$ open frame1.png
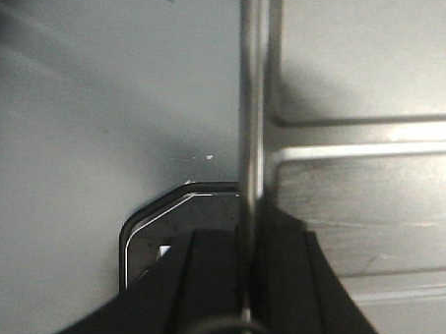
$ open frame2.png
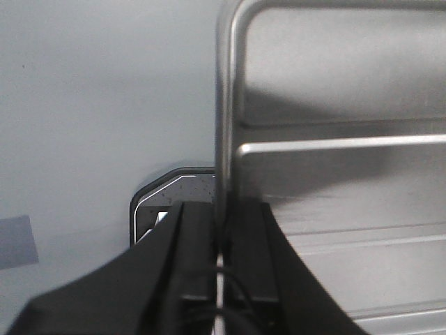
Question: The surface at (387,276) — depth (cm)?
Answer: roughly 17.6 cm

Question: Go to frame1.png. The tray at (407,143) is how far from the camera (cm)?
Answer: roughly 14.5 cm

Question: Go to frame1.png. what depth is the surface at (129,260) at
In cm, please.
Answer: roughly 86.6 cm

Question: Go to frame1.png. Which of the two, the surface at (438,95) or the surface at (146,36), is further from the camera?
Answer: the surface at (146,36)

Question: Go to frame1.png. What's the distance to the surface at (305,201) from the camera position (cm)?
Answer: roughly 14.9 cm

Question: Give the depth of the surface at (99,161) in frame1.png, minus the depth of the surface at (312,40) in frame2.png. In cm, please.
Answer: 82.2 cm

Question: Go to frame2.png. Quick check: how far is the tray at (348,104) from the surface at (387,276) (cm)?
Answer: roughly 10.0 cm

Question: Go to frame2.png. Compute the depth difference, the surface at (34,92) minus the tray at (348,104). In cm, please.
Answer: roughly 78.7 cm

